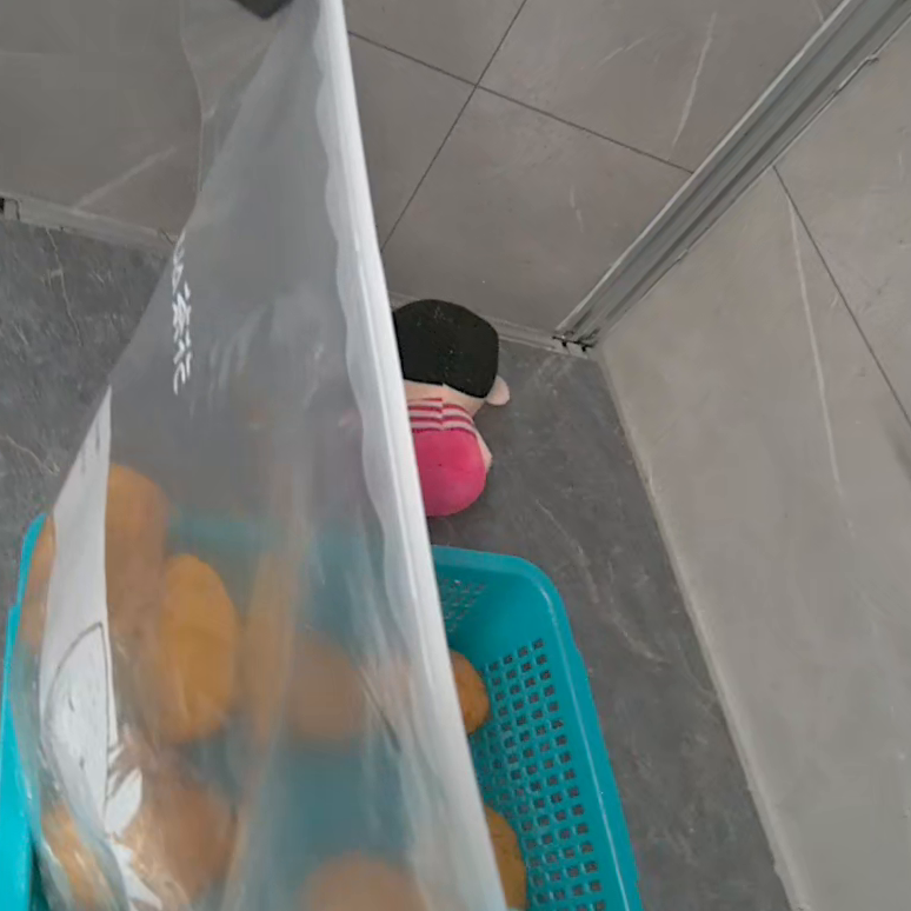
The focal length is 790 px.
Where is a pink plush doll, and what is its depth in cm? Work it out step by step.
Location: (446, 341)
Endpoints: (442, 302), (474, 499)
Size in the image = √((474 - 442)² + (499 - 302)²) = 200 px
Physical size ≈ 15.9 cm
Distance = focal length × physical size / size in the image = 790 × 15.9 / 200 = 62.8 cm
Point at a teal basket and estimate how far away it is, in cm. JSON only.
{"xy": [540, 753], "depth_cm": 52.0}
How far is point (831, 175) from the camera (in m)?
0.705
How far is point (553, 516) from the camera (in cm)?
74.0
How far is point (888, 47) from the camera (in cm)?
67.1
